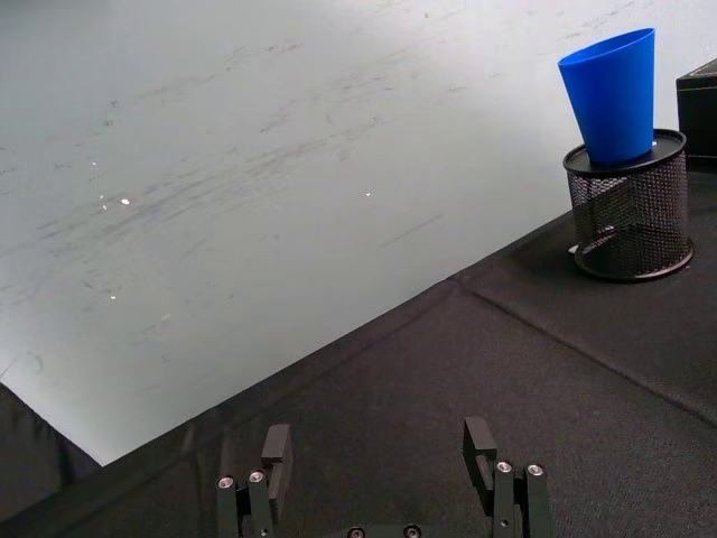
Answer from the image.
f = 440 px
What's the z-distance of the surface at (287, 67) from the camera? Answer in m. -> I'd say 0.607 metres.
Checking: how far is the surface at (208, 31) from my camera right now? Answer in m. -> The surface at (208, 31) sits about 0.566 metres away.
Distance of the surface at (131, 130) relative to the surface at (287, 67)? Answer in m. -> The distance is about 0.223 metres.
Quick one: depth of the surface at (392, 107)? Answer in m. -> Depth: 0.667 metres.
